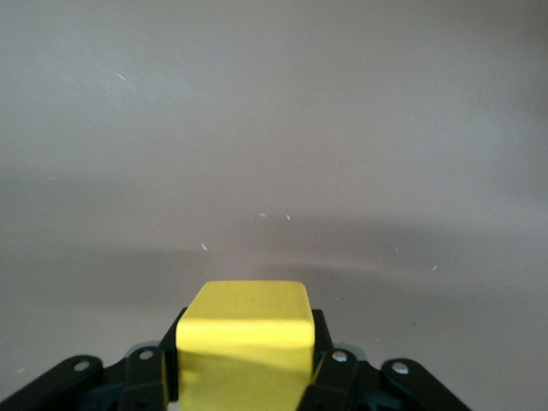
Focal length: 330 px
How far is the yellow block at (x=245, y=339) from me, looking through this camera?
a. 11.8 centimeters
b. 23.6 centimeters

a.

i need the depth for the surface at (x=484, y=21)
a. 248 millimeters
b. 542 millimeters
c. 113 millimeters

a.

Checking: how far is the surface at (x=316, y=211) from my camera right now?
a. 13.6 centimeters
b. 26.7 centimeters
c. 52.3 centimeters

b.

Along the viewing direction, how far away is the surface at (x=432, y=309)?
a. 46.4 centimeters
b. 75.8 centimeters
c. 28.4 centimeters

c.

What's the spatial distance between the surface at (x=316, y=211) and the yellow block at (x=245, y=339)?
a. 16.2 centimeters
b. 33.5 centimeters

a.

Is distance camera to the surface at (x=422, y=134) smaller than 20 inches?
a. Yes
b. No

a.

